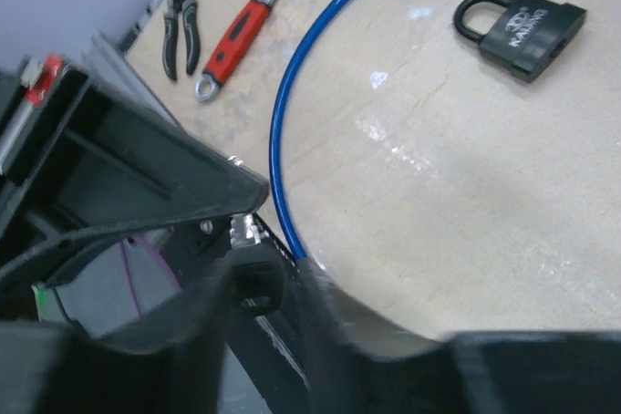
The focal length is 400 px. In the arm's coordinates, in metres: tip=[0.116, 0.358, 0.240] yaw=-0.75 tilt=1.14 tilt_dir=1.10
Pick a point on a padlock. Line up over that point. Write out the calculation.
Padlock: pixel (538, 24)
Spot straight below the gripper: (262, 270)
Offset right in the image ≈ 0.123 m
Offset up in the image ≈ 0.189 m
Image right, in the arm's axes = (cos(yaw), sin(yaw)) = (cos(-0.75), sin(-0.75)) = (0.732, -0.682)
Image up, in the arm's axes = (-sin(yaw), cos(yaw)) = (0.682, 0.732)
Move = offset right × image right + offset up × image up = 0.123 × (0.732, -0.682) + 0.189 × (0.682, 0.732) = (0.219, 0.054) m
New position = tip + move = (0.116, 0.358) + (0.219, 0.054) = (0.335, 0.412) m
Length of the move = √(0.219² + 0.054²) = 0.226 m
Lined up before the move (within 0.02 m)? 0.226 ≥ 0.02, so no
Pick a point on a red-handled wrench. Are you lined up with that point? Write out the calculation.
Red-handled wrench: pixel (240, 35)
Spot straight below the gripper: (262, 270)
Offset right in the image ≈ -0.149 m
Offset up in the image ≈ 0.281 m
Image right, in the arm's axes = (cos(yaw), sin(yaw)) = (cos(-0.75), sin(-0.75)) = (0.732, -0.682)
Image up, in the arm's axes = (-sin(yaw), cos(yaw)) = (0.682, 0.732)
Move = offset right × image right + offset up × image up = -0.149 × (0.732, -0.682) + 0.281 × (0.682, 0.732) = (0.083, 0.307) m
New position = tip + move = (0.116, 0.358) + (0.083, 0.307) = (0.199, 0.665) m
Length of the move = √(0.083² + 0.307²) = 0.318 m
Lined up (within 0.02 m)? 0.318 ≥ 0.02, so no
